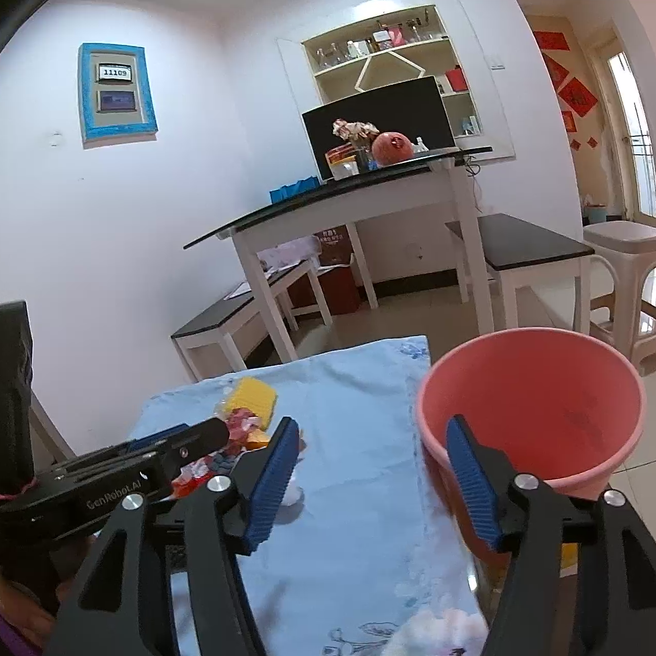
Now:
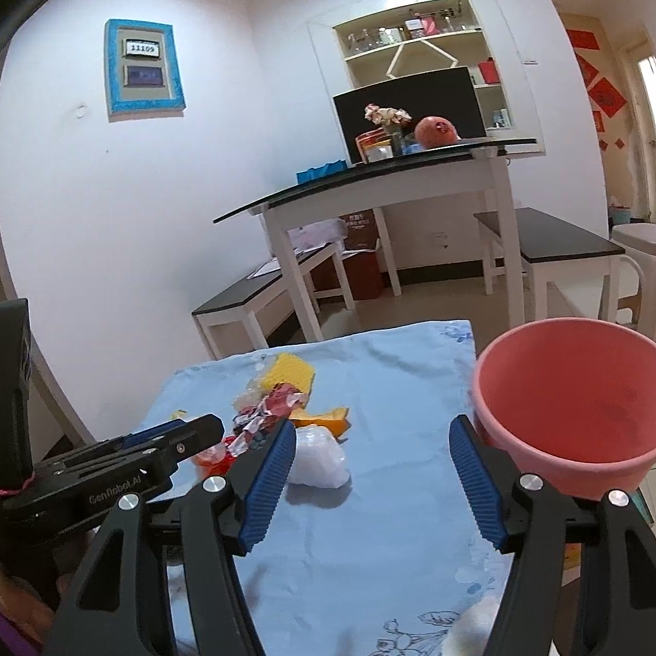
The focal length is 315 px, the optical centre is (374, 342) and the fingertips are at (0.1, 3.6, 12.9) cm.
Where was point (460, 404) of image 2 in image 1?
[408, 422]
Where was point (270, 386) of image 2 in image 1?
[231, 411]
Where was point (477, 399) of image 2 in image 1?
[421, 418]
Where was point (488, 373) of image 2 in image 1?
[436, 390]
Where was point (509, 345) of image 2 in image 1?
[461, 359]
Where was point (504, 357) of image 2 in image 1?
[456, 372]
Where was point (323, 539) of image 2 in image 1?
[278, 554]
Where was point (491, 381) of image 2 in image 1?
[441, 397]
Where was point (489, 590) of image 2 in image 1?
[425, 604]
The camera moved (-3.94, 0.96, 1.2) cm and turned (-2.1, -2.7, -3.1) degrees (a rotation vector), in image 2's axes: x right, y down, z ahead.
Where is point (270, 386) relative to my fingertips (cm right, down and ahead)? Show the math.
Match in image 1: (231, 411)
Lens distortion: too large to triangulate
Depth by eye ≈ 36.0 cm
Right of the camera ≈ -12.5 cm
Down from the camera ≈ 5.3 cm
From the fingertips = (right, down, depth) − fingertips = (-12.5, 5.3, 36.0) − (0.1, 3.6, 12.9) = (-12.6, 1.7, 23.1) cm
Is that point where the fingertips would close? no
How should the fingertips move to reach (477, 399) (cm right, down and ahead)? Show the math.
Match in image 1: (421, 418)
Lens distortion: too large to triangulate
Depth by eye ≈ 25.3 cm
Right of the camera ≈ 8.7 cm
Down from the camera ≈ 4.8 cm
From the fingertips = (right, down, depth) − fingertips = (8.7, 4.8, 25.3) − (0.1, 3.6, 12.9) = (8.6, 1.2, 12.4) cm
Is that point where the fingertips would close? no
